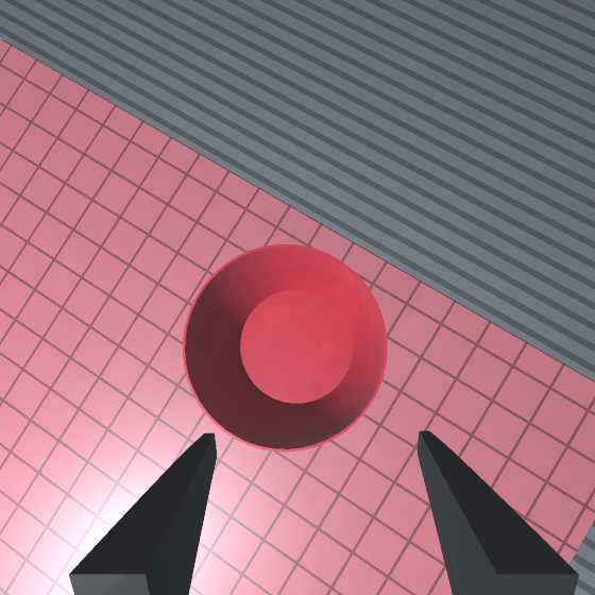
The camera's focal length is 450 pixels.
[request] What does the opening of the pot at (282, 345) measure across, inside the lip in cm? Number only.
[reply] 22.3
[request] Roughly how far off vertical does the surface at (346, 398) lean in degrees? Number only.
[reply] 15
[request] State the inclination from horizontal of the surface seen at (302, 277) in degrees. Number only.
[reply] 72
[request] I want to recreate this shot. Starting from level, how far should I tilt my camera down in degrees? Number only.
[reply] 82
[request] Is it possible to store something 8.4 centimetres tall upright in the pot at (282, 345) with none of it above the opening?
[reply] Yep.
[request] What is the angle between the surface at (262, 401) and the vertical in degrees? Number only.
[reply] 20
